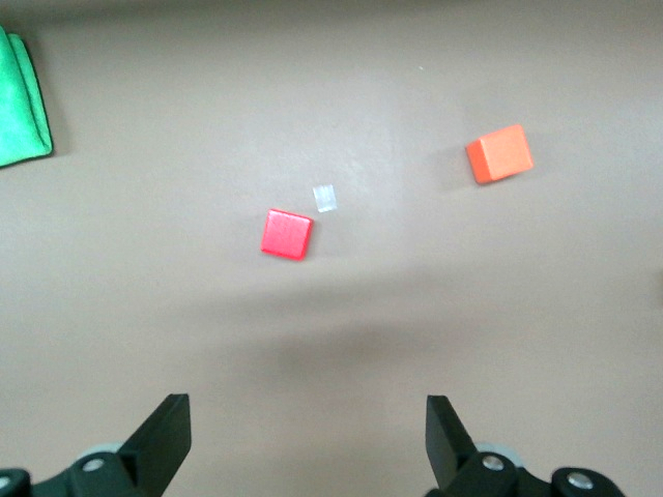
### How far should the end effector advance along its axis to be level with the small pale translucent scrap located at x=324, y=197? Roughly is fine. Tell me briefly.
343 mm ahead.

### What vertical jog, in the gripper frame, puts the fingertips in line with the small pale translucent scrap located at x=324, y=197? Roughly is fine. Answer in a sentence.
Shift 102 mm up to line up.

